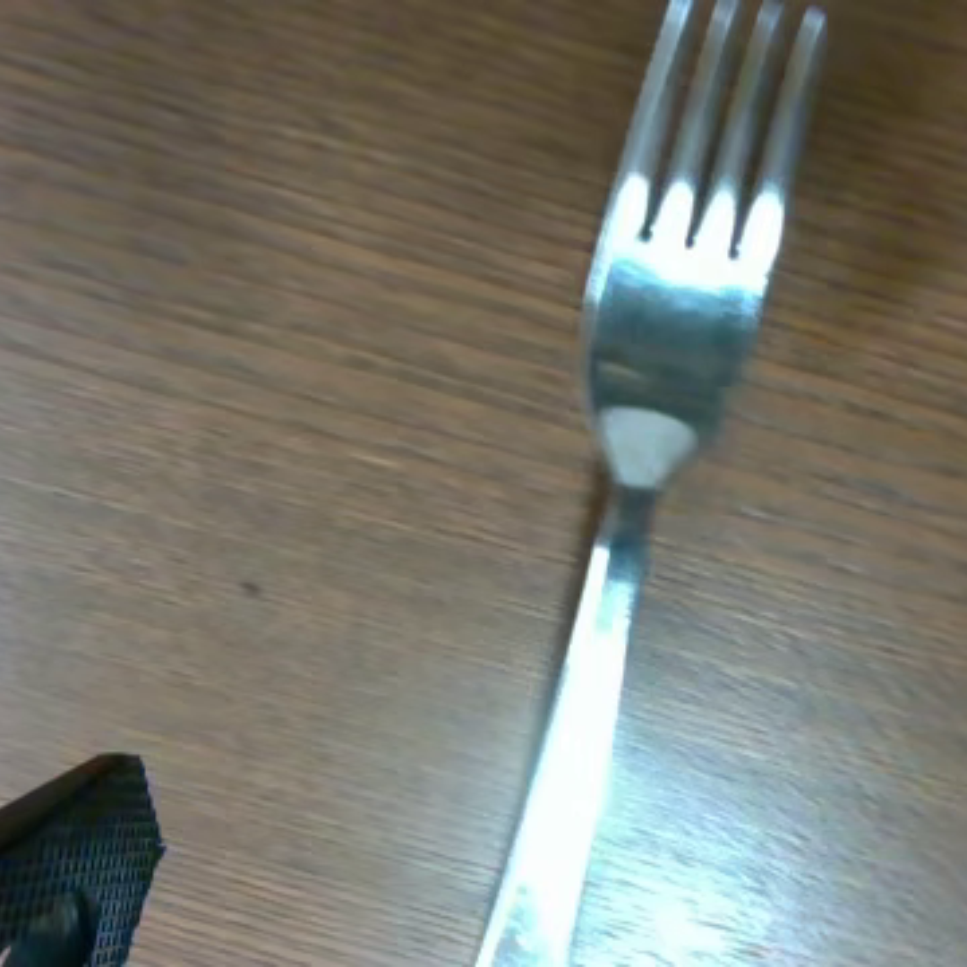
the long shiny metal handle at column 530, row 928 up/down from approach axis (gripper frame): 0.075 m down
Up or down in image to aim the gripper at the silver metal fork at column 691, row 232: up
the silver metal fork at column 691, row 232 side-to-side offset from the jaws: 0.020 m to the right
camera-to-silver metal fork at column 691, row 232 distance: 0.134 m
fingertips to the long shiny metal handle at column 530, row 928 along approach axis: 0.043 m
